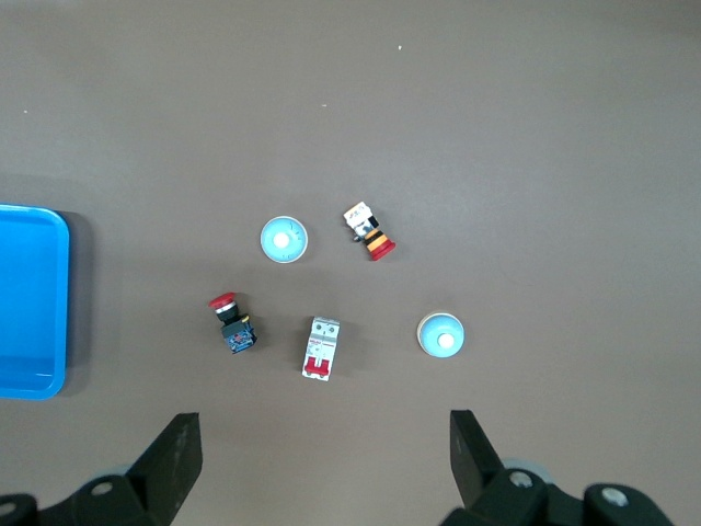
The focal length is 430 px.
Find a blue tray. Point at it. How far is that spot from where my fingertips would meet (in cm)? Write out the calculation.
Where the fingertips would meet: pixel (325, 419), depth ≈ 16.4 cm
Blue tray: pixel (33, 232), depth ≈ 57.7 cm
Ahead = object depth − fingertip depth = 57.7 − 16.4 = 41.3 cm
Right of the fingertips ≈ -42.9 cm
Down from the fingertips ≈ -10.4 cm
Total distance = √(ahead² + right² + down²) = √(41.3² + (-42.9)² + (-10.4)²) = 60.5 cm
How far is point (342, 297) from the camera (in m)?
0.60
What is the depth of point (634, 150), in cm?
57.8
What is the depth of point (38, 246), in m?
0.58
